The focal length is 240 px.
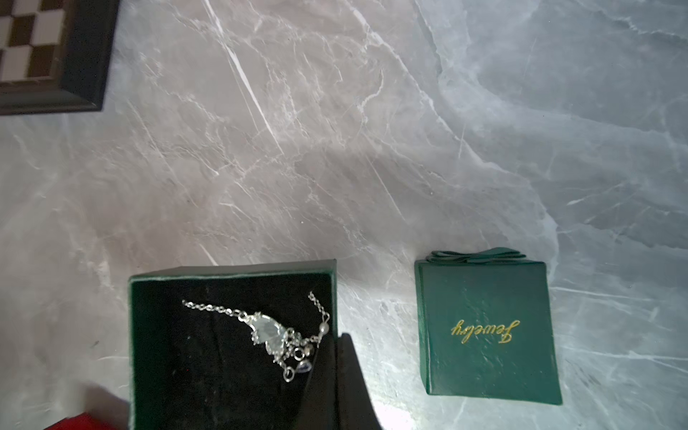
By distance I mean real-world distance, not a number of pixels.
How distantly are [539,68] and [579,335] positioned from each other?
199 mm

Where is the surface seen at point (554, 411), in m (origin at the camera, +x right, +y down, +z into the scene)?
(0.158, 0.136, 0.174)

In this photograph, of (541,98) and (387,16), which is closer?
(541,98)

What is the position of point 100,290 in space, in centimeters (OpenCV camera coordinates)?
(-24.1, 7.7, 24.5)

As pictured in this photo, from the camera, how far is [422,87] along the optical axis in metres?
0.218

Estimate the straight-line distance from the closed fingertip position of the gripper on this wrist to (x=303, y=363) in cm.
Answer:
1.8

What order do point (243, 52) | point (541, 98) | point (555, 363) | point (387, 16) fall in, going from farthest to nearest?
point (243, 52)
point (387, 16)
point (541, 98)
point (555, 363)

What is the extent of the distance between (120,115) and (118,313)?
198mm

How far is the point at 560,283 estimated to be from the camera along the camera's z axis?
18.2cm

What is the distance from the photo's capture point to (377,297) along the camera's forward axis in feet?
0.662

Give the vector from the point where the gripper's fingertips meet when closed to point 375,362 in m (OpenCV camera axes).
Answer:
(0.031, 0.065, 0.101)

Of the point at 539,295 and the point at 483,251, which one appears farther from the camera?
the point at 483,251

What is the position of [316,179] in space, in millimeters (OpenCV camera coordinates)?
(-19, -26, 223)

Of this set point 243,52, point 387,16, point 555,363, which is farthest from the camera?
point 243,52

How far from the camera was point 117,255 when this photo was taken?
24.7cm

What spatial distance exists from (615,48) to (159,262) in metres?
0.439

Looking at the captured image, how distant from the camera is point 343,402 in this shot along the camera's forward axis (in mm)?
63

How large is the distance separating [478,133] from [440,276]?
0.119 m

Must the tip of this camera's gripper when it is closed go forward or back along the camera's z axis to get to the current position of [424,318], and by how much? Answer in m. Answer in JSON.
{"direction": "forward", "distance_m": 0.083}

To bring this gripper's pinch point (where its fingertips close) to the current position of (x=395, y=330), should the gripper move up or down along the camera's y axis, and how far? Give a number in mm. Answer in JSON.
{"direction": "down", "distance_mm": 42}

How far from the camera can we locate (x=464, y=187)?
20.1 cm

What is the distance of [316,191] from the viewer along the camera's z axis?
221 mm

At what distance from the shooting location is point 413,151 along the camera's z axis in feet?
0.694

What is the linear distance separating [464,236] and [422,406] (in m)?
0.128

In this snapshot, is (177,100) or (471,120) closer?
(471,120)

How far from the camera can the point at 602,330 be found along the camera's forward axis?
0.573ft

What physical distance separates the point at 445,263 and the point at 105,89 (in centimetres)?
39.7
